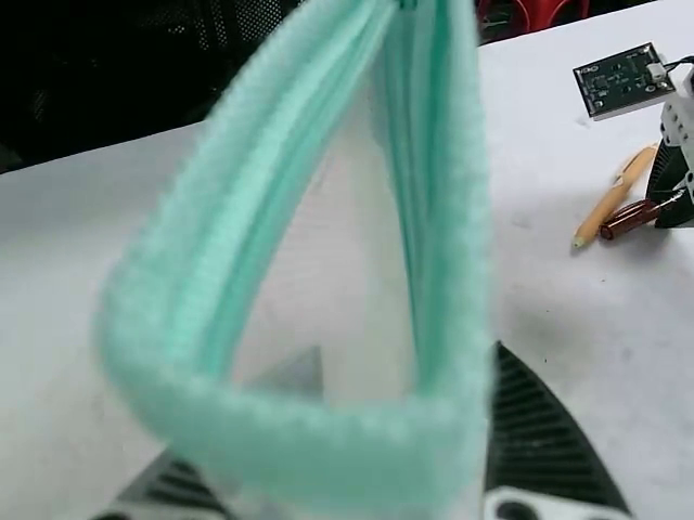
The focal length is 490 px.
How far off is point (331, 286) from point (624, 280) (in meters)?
0.205

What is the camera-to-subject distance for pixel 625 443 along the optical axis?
243 millimetres

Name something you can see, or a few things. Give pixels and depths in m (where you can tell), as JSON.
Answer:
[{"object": "pouch", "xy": [435, 218]}, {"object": "pen", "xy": [613, 193], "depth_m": 0.357}]

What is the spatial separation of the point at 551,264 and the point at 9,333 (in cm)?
34.2

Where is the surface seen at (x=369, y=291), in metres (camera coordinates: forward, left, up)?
(0.215, -0.010, -0.013)

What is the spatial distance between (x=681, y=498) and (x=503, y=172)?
0.802ft

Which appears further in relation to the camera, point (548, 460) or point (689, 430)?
point (689, 430)

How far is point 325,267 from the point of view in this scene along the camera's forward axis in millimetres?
231

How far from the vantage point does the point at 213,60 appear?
20.65 inches

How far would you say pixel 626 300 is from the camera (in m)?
0.302

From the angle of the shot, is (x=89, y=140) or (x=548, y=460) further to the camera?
(x=89, y=140)

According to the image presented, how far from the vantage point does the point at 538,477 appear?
6.0cm

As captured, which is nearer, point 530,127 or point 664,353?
point 664,353

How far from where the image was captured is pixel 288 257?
0.241m

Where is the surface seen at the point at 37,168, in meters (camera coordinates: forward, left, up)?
(0.406, 0.256, 0.078)

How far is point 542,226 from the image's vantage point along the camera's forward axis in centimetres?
34.6

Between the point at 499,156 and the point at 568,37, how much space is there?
0.240 metres

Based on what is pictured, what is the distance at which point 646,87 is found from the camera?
237mm
